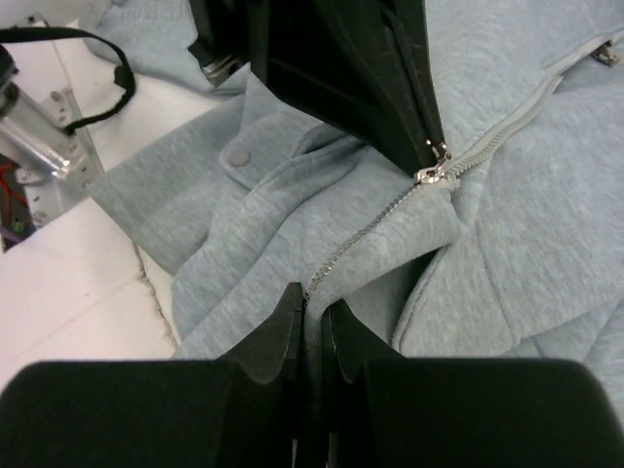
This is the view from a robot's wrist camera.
What distance is the point at (20, 301) from the camera at (centimeters)? Tell me briefly.
Answer: Around 36.5 centimeters.
How much distance lies between the point at (582, 137) and the point at (254, 355), point to point (centimeters)? Tell me briefly.
Answer: approx 29.6 centimeters
Depth comparison between the point at (46, 168) and the point at (582, 137): which is farther? Tell me briefly.
Answer: The point at (46, 168) is further away.
Tell me the distance between the camera and the point at (236, 239). (Unit: centimeters) Tell me briefly.
Answer: About 18.6 centimeters.
how far between the point at (503, 77) and the point at (236, 239)
(Unit: centimeters) Tell me briefly.
Answer: Roughly 17.4 centimeters in a straight line.
Say the depth of the point at (503, 77). (Unit: centimeters) Tell me briefly.
Answer: Its depth is about 21.5 centimeters.
From where this photo was taken, how far away is the point at (254, 355) (centimeters)? Tell me briefly.
Answer: Looks like 8.2 centimeters.
